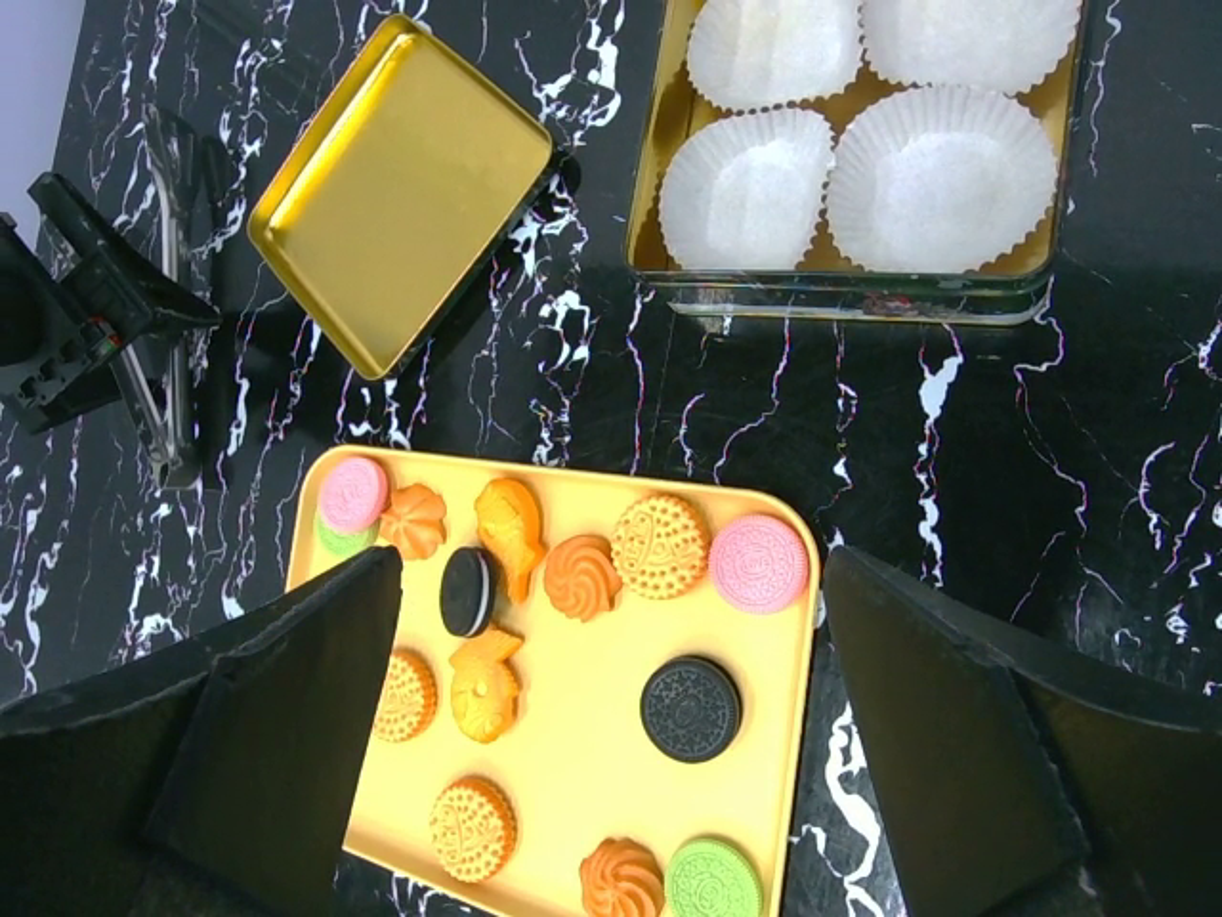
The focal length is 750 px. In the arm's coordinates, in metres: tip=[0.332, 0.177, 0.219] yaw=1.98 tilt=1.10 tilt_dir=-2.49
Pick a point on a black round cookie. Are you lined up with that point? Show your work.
Black round cookie: pixel (690, 698)
Spot straight below the gripper: (807, 581)
Gap right in the image ≈ -0.054 m
Gap up in the image ≈ -0.051 m
Image right, in the arm's axes = (cos(yaw), sin(yaw)) = (cos(1.98), sin(1.98)) = (-0.398, 0.917)
Image up, in the arm's axes = (-sin(yaw), cos(yaw)) = (-0.917, -0.398)
Move = gap right × image right + gap up × image up = -0.054 × (-0.398, 0.917) + (-0.051) × (-0.917, -0.398) = (0.068, -0.029) m
New position = tip + move = (0.332, 0.177) + (0.068, -0.029) = (0.400, 0.148) m
Length of the move = √(0.068² + (-0.029)²) = 0.074 m
Lined up (within 0.02 m)? 0.074 ≥ 0.02, so no
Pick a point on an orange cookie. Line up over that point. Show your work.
Orange cookie: pixel (472, 822)
Spot straight below the gripper: (807, 581)
Gap right in the image ≈ -0.172 m
Gap up in the image ≈ -0.117 m
Image right, in the arm's axes = (cos(yaw), sin(yaw)) = (cos(1.98), sin(1.98)) = (-0.398, 0.917)
Image up, in the arm's axes = (-sin(yaw), cos(yaw)) = (-0.917, -0.398)
Move = gap right × image right + gap up × image up = -0.172 × (-0.398, 0.917) + (-0.117) × (-0.917, -0.398) = (0.176, -0.111) m
New position = tip + move = (0.332, 0.177) + (0.176, -0.111) = (0.508, 0.066) m
Length of the move = √(0.176² + (-0.111)²) = 0.208 m
Lined up before the move (within 0.02 m)? 0.208 ≥ 0.02, so no
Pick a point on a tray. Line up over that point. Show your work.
Tray: pixel (396, 191)
Spot straight below the gripper: (807, 581)
Gap right in the image ≈ -0.236 m
Gap up in the image ≈ 0.240 m
Image right, in the arm's axes = (cos(yaw), sin(yaw)) = (cos(1.98), sin(1.98)) = (-0.398, 0.917)
Image up, in the arm's axes = (-sin(yaw), cos(yaw)) = (-0.917, -0.398)
Move = gap right × image right + gap up × image up = -0.236 × (-0.398, 0.917) + 0.240 × (-0.917, -0.398) = (-0.126, -0.312) m
New position = tip + move = (0.332, 0.177) + (-0.126, -0.312) = (0.206, -0.135) m
Length of the move = √((-0.126)² + (-0.312)²) = 0.336 m
Lined up before the move (within 0.02 m)? 0.336 ≥ 0.02, so no
